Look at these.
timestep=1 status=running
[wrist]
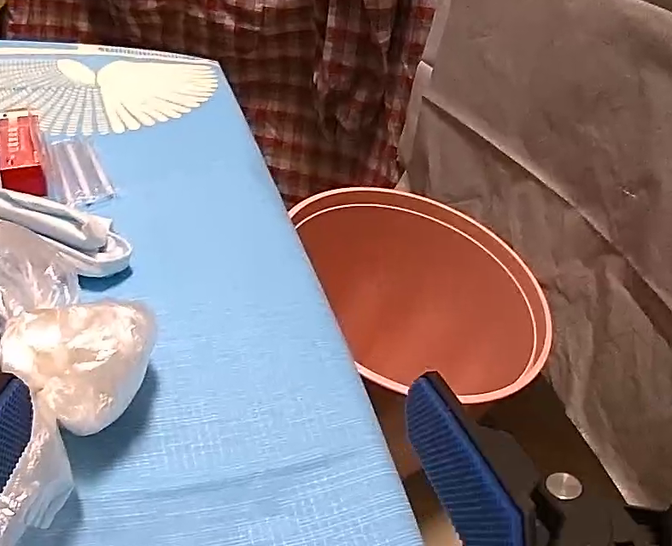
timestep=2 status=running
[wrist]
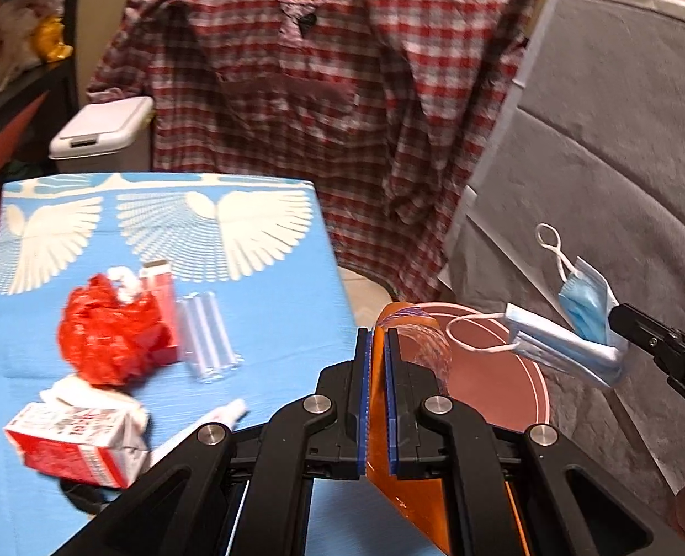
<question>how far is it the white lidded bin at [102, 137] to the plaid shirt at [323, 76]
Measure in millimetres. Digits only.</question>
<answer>429</answer>
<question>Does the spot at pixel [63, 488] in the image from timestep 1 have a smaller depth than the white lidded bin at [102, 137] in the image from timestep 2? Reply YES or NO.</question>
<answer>YES</answer>
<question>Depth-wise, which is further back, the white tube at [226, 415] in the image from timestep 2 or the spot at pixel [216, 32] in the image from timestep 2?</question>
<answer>spot at pixel [216, 32] in the image from timestep 2</answer>
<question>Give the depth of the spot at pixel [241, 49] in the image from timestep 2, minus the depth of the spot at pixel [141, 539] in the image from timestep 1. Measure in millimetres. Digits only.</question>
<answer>376</answer>
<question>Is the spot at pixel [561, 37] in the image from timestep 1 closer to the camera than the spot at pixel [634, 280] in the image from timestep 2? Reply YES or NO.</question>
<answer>NO</answer>
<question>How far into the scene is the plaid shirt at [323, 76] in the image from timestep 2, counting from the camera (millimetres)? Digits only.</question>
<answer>548</answer>
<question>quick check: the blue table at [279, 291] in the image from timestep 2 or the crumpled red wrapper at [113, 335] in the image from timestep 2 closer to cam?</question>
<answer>crumpled red wrapper</answer>
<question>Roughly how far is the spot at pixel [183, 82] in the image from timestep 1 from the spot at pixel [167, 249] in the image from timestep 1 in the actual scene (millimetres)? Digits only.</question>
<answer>281</answer>
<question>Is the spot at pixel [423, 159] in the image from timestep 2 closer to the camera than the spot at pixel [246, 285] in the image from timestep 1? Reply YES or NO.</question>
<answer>NO</answer>
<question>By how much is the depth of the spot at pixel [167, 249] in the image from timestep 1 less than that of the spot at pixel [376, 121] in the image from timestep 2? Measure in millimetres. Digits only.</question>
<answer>256</answer>
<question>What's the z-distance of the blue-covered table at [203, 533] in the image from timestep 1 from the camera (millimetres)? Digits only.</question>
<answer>186</answer>
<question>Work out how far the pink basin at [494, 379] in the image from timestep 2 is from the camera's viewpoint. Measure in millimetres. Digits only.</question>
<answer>450</answer>
